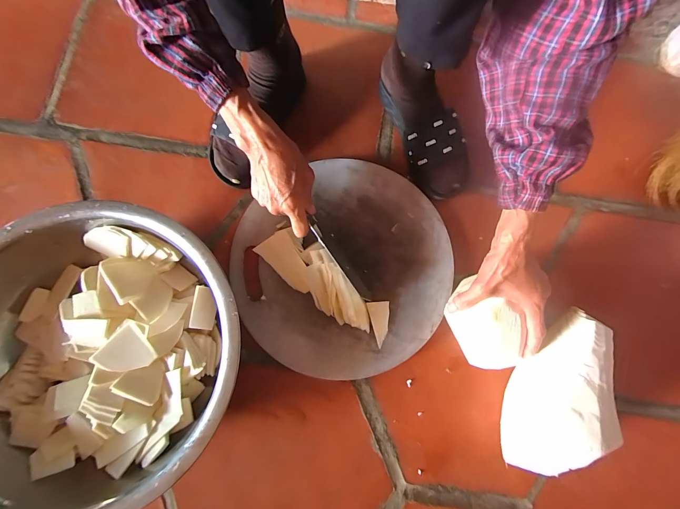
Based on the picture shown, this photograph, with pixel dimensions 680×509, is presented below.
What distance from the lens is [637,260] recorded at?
1.497ft

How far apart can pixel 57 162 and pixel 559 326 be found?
72.5 cm

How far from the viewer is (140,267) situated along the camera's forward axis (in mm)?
400

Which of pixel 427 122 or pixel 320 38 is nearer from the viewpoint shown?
pixel 427 122

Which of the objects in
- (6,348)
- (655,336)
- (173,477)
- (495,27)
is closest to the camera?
(495,27)

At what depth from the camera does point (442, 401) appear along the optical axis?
41.2 centimetres

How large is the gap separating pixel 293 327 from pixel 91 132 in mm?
428

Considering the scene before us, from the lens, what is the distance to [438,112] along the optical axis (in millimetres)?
426

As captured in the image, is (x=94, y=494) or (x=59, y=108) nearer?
(x=94, y=494)

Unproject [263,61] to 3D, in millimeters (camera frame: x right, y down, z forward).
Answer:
(-96, -242, 387)

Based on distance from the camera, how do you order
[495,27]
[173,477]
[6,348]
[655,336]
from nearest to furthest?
[495,27] < [173,477] < [6,348] < [655,336]

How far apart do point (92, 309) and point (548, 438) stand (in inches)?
20.86

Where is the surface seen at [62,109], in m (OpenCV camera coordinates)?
(-0.429, -0.225, 0.476)

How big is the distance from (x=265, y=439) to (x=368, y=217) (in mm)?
324

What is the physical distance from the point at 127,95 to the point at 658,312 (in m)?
0.86

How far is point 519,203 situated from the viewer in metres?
0.31

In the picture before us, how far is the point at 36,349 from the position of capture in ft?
1.25

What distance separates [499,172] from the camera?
317 mm

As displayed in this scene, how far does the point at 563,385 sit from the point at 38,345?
625mm

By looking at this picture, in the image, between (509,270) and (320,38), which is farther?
(320,38)

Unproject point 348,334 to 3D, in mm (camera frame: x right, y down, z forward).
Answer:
(12, 109, 420)

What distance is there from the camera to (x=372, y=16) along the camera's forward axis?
538 mm

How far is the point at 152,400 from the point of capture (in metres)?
0.35
